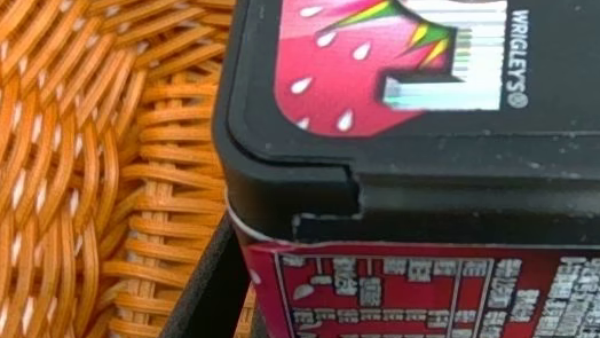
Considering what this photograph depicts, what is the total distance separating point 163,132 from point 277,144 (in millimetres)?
107

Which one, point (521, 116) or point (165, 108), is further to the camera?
point (165, 108)

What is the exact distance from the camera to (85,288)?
15.3 cm

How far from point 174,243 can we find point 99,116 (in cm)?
3.0

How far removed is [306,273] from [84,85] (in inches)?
3.78

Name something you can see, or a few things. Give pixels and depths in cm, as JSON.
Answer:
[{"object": "dark container", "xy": [483, 127], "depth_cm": 6.2}]

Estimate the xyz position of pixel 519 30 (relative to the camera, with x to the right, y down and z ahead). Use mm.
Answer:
(20, -13, 67)

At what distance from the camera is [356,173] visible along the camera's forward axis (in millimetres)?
61

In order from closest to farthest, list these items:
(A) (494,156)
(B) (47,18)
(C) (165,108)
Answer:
(A) (494,156) → (B) (47,18) → (C) (165,108)

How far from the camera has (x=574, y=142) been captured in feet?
0.20

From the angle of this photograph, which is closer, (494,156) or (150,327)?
(494,156)

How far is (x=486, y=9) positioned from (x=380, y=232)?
0.91 inches

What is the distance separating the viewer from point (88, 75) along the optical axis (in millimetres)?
154

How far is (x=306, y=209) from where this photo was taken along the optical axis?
64mm

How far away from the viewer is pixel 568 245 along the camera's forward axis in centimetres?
6.4

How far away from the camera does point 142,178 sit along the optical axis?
0.538 ft

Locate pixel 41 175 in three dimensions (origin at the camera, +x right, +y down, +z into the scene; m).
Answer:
(-0.048, 0.001, 0.143)

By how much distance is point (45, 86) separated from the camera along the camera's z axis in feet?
0.47
